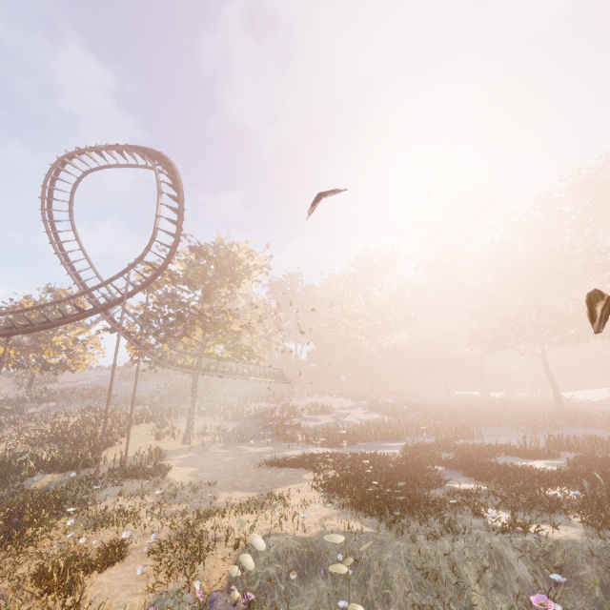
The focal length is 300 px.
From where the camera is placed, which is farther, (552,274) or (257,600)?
(552,274)

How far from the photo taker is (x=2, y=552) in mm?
9477

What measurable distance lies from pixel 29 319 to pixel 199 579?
1876 centimetres

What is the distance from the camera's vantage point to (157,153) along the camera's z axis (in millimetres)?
22406

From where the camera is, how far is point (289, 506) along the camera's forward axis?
11172 millimetres

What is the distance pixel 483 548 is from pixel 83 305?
142 feet

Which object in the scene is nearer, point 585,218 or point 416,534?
point 416,534

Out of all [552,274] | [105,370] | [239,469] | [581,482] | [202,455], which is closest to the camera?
[581,482]

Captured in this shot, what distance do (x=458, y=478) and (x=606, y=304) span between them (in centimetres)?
1623

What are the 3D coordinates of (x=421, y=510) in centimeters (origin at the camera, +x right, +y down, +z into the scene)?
(377, 662, 984)

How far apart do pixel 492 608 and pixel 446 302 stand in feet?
159

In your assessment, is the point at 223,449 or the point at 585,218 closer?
the point at 223,449

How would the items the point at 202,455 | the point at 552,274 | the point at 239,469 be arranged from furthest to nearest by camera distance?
the point at 552,274 > the point at 202,455 > the point at 239,469

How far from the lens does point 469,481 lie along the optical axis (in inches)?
521

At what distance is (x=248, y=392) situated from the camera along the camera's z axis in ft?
196

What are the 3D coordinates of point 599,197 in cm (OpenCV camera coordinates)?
(4094, -1493, 4247)

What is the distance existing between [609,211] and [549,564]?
179ft

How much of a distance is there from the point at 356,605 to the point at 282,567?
9.52ft

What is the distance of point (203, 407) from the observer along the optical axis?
44062mm

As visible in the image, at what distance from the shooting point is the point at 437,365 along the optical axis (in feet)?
192

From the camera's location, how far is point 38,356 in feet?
113

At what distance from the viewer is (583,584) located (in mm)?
6848

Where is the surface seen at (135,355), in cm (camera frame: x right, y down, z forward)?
(-1697, 502, 3059)
